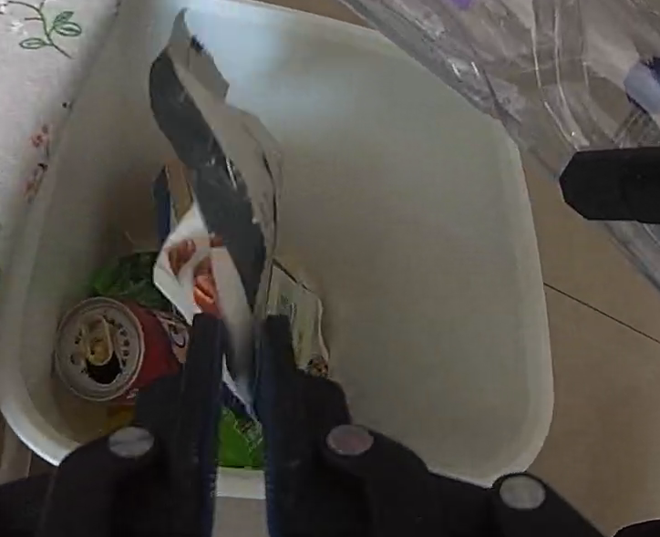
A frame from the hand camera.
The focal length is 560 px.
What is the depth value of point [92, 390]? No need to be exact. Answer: Around 24cm
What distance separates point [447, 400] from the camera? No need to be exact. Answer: Around 29cm
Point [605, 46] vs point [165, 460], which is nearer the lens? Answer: Point [165, 460]
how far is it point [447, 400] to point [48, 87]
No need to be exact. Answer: Around 24cm
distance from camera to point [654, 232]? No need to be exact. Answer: Around 13cm
